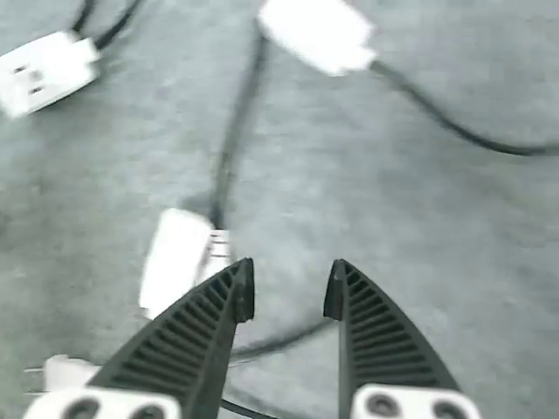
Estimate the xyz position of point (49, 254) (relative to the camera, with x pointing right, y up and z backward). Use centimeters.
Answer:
(-14.0, -2.6, -23.2)

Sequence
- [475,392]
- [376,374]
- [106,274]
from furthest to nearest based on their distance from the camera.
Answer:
[106,274] > [475,392] > [376,374]

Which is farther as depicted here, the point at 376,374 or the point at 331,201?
the point at 331,201

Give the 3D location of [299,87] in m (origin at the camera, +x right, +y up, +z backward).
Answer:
(0.006, 0.070, -0.225)

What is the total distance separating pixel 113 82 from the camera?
23.6cm

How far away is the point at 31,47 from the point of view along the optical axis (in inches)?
8.82

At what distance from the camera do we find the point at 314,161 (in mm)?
221

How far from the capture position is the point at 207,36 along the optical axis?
233 millimetres

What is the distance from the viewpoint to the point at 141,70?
0.235 metres

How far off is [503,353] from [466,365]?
20 mm

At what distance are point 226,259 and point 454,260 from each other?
124 millimetres

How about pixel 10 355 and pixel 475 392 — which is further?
pixel 10 355

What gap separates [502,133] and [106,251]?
0.231 meters

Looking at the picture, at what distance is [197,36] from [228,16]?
2.1 centimetres

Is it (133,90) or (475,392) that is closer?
(475,392)

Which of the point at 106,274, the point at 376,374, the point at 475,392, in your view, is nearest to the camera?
the point at 376,374

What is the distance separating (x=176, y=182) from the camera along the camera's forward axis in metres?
0.228

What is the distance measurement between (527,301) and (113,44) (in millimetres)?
274

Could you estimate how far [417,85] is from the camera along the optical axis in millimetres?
220

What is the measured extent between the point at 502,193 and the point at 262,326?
14.8cm

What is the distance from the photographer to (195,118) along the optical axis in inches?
9.04

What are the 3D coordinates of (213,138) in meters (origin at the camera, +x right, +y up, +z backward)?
(-0.043, 0.041, -0.228)

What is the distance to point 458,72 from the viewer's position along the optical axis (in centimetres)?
21.8
